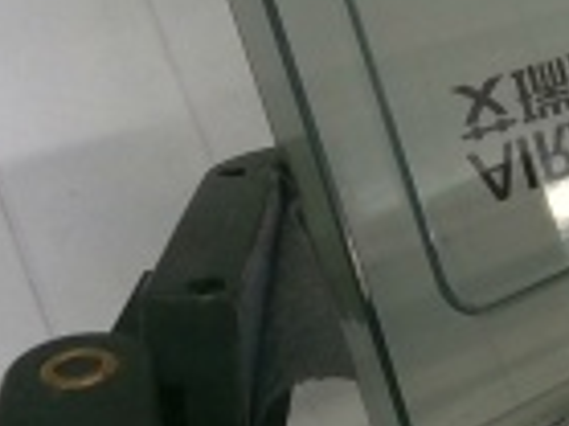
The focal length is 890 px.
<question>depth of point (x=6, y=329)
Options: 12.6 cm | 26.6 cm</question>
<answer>12.6 cm</answer>
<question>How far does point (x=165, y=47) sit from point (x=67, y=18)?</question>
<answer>1.5 cm.</answer>
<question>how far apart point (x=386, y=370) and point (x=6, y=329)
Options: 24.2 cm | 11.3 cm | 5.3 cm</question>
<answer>5.3 cm</answer>
